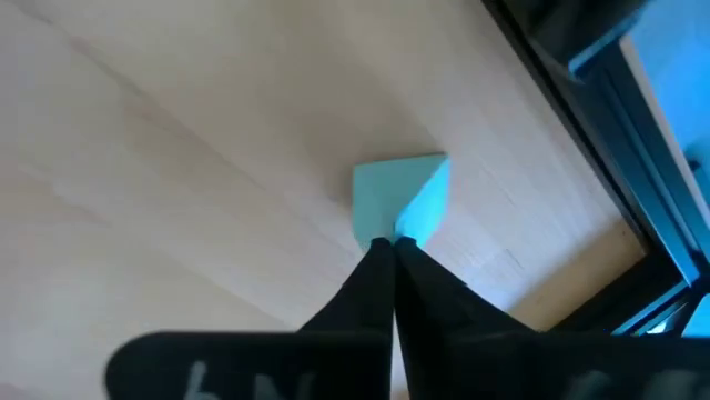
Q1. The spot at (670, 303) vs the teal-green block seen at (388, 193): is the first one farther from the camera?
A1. Yes

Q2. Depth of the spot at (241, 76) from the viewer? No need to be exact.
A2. Estimated at 12 centimetres.

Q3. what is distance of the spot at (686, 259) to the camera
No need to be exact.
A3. Its depth is about 17 centimetres.

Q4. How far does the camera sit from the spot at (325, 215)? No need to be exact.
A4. Its depth is about 15 centimetres.

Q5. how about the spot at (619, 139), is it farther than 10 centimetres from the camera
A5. Yes

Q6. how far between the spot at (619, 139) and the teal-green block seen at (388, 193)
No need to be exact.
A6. My estimate is 9 centimetres.

